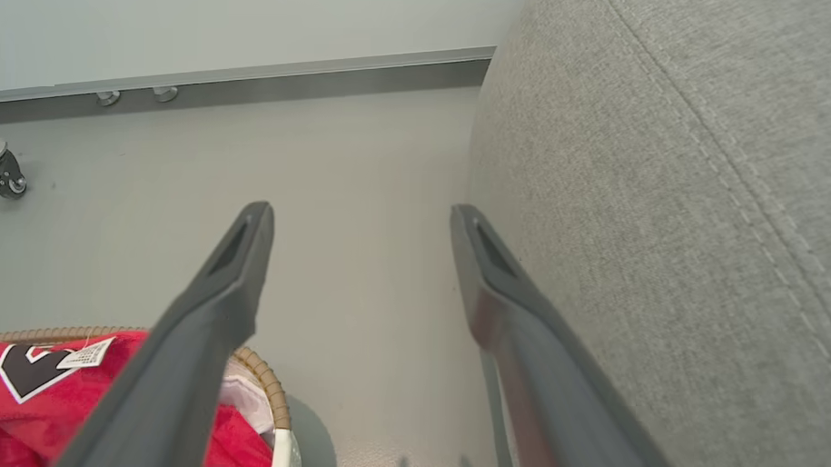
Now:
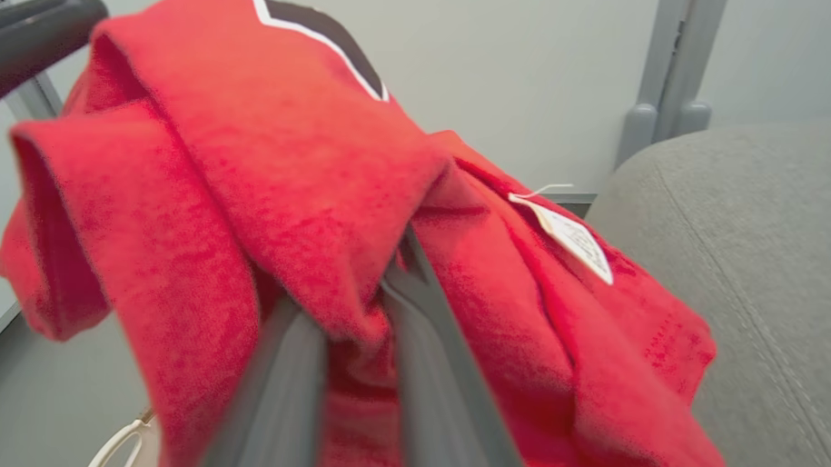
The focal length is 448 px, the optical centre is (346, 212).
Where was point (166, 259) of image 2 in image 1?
moved
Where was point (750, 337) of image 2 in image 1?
[758, 241]
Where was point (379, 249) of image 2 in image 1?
moved
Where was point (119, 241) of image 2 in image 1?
moved
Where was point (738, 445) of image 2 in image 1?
[729, 451]
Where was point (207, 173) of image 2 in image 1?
moved
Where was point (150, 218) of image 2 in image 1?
moved
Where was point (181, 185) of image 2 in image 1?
moved
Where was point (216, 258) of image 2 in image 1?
moved
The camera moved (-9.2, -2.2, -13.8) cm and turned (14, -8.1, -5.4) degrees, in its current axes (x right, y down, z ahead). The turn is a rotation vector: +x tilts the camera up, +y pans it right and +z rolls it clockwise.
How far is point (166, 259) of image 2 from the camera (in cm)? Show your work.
Same point in image 1: it moved, so can't triangulate
Depth: about 7.8 cm
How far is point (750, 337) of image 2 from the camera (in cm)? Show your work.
Same point in image 1: (758, 241)
Lens distortion: too large to triangulate
Depth: about 23.6 cm
